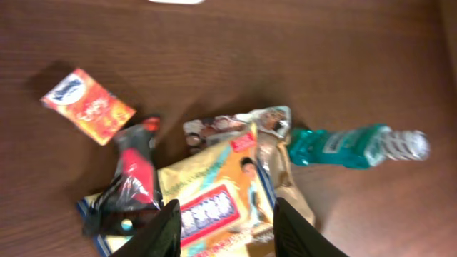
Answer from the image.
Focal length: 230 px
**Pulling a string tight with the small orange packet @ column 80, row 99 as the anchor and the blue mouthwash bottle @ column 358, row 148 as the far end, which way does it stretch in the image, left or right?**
right

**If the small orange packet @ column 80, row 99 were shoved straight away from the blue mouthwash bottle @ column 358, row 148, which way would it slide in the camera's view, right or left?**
left

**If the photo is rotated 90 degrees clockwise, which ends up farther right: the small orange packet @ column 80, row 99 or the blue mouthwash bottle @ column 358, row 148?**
the small orange packet

